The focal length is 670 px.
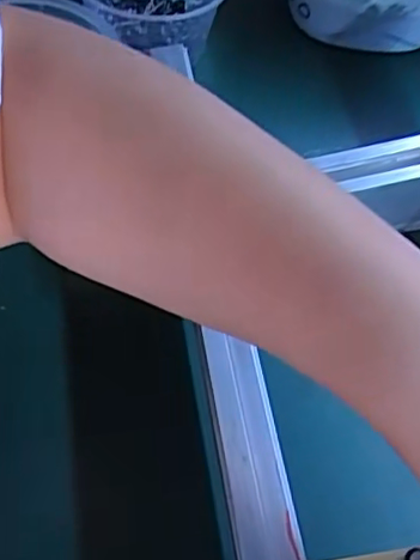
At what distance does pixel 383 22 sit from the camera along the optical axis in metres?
0.545

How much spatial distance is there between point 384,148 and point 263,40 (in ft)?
0.767

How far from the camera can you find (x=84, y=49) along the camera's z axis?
0.237 metres

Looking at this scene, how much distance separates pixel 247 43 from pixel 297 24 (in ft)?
0.163

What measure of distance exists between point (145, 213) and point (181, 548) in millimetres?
373

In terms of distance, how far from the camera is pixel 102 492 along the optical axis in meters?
0.492

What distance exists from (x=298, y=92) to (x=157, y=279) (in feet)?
1.438

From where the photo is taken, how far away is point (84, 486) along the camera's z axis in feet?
1.603

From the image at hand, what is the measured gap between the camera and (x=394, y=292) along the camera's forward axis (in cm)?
18.6

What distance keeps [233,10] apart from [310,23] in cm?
7.9

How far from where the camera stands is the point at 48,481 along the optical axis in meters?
0.478

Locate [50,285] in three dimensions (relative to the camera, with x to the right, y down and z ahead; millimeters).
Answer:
(-96, 4, 401)

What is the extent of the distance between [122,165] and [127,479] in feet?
1.097

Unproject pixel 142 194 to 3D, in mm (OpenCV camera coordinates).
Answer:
(-21, -26, 213)

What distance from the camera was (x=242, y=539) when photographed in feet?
0.833

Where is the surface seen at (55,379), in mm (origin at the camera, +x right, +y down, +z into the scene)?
(-105, 68, 448)

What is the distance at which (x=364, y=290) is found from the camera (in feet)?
0.609

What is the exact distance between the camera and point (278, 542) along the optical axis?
0.249 metres
